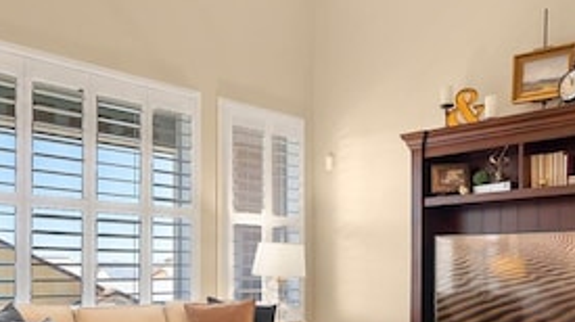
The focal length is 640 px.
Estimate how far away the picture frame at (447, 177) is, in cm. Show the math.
Edge pixels: (429, 180), (469, 180)
Physical span ≈ 28.7 cm
Span in pixels = 469 - 429 = 40 px
Depth = focal length × physical span / span in pixels = 640 × 28.7 / 40 = 459.2 cm
